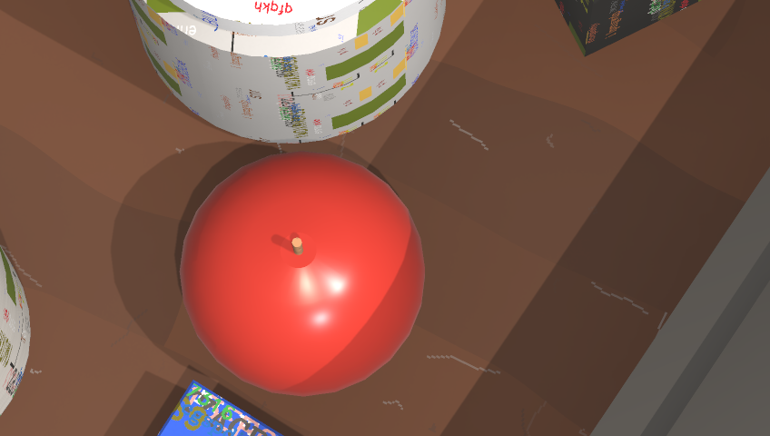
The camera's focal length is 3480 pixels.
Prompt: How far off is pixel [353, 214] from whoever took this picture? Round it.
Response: Around 36 inches.

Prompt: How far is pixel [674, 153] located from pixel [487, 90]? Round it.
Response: Around 2 inches.

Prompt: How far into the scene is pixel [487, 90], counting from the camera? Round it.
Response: Around 38 inches.

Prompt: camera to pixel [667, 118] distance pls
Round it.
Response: Around 38 inches.

